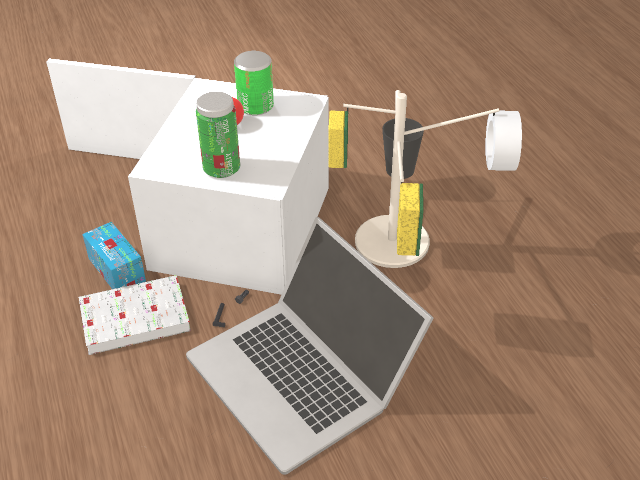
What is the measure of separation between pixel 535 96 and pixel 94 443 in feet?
4.62

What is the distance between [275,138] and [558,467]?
79.5cm

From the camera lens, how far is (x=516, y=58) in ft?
7.79

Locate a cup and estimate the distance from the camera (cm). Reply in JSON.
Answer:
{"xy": [408, 148], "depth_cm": 182.7}

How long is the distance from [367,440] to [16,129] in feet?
4.06

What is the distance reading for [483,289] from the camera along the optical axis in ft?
5.66

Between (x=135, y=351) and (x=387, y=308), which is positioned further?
(x=135, y=351)

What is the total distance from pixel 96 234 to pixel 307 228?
16.95 inches

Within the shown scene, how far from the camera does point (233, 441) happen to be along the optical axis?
1466 mm

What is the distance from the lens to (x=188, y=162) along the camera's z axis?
1639mm

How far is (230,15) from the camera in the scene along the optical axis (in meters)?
2.57

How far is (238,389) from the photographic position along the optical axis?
60.32 inches

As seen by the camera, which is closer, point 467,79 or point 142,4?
point 467,79

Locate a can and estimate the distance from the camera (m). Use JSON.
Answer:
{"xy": [254, 82], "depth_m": 1.696}

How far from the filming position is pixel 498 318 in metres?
1.67

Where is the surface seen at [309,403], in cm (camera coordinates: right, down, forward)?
(-1.8, 28.5, 150.7)

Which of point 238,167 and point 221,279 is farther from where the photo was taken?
point 221,279

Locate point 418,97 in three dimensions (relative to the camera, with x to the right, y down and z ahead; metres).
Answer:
(0.255, -0.368, 2.236)

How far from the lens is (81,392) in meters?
1.54
